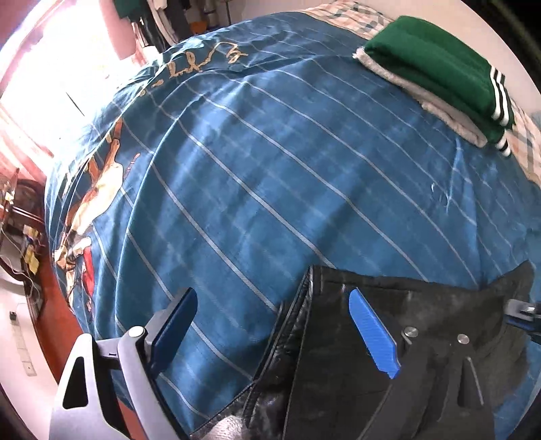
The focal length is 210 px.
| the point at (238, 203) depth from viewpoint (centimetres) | 22.1 |
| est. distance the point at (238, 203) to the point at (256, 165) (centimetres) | 5.1 |
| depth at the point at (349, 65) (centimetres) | 30.3 |
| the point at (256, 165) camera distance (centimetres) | 23.4 |
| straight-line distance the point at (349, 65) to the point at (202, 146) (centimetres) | 33.8 |
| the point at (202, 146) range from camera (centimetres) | 24.6 |
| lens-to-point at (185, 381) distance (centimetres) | 15.5 |
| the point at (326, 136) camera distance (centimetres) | 24.5 |
